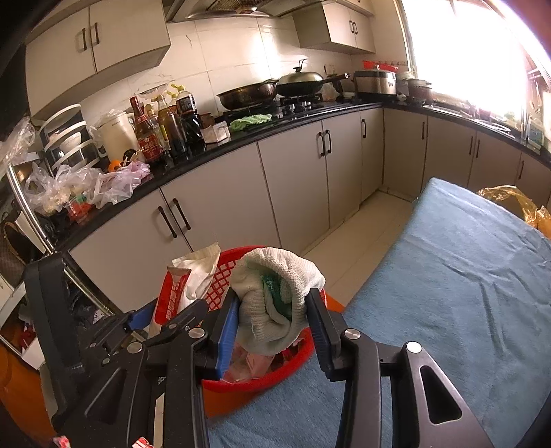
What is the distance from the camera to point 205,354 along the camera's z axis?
70 millimetres

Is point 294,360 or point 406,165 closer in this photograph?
point 294,360

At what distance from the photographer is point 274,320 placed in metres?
0.11

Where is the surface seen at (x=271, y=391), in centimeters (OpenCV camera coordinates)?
(0.0, 13.9, 15.4)

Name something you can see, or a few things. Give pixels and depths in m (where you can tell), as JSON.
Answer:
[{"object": "yellow bag", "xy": [510, 200]}, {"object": "blue cloth", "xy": [448, 293], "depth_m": 0.181}, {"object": "balled white cloth", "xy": [272, 303], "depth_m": 0.109}, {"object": "packet", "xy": [179, 288], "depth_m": 0.181}]

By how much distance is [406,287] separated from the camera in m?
0.21

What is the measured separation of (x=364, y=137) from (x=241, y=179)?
0.93m

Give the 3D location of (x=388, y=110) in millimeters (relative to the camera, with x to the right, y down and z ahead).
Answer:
(854, -926, 1158)

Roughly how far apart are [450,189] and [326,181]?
0.79 m

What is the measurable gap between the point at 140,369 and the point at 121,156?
0.88m

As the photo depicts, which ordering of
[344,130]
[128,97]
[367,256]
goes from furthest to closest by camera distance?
[367,256]
[344,130]
[128,97]

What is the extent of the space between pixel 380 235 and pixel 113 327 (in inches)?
55.98

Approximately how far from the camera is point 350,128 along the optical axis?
40.84 inches

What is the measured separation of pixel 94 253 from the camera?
0.50 m

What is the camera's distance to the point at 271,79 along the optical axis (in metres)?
0.76

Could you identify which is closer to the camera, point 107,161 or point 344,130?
point 107,161

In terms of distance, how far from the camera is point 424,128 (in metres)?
1.02

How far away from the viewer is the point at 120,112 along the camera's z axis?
1.898 ft
